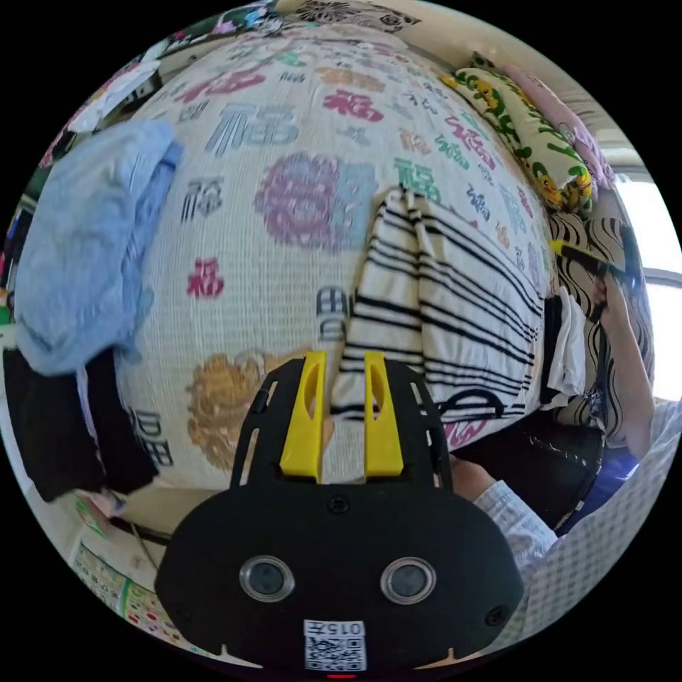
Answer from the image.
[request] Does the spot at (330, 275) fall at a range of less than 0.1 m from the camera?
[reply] Nope
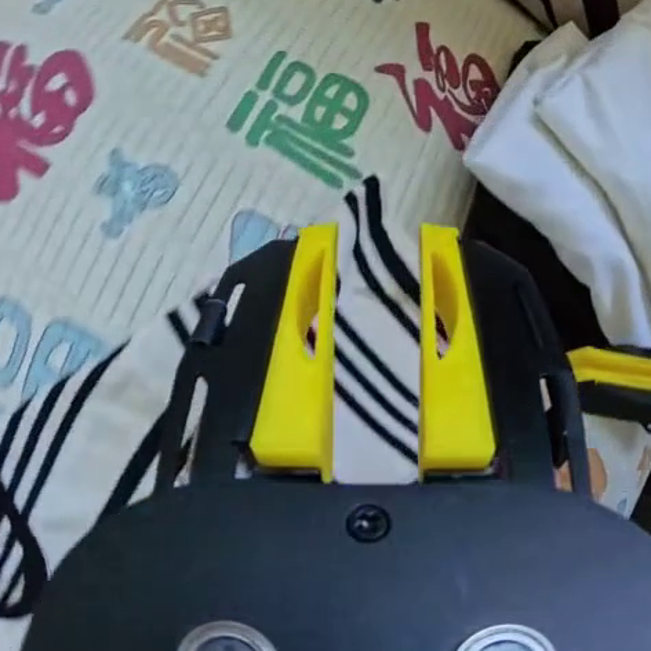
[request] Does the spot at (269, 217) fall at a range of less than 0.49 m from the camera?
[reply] Yep
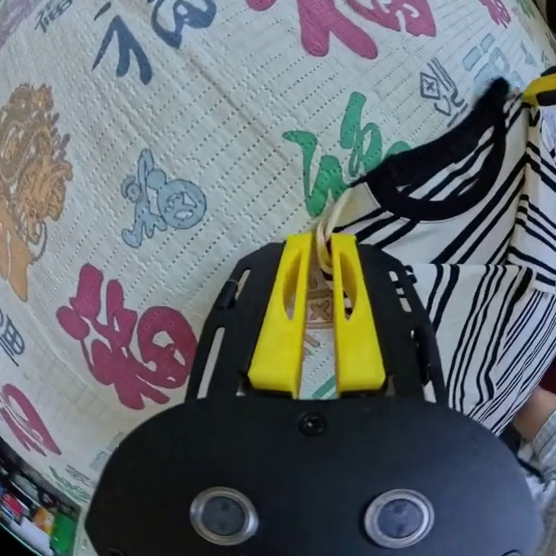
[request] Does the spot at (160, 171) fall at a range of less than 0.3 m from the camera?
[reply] Yep
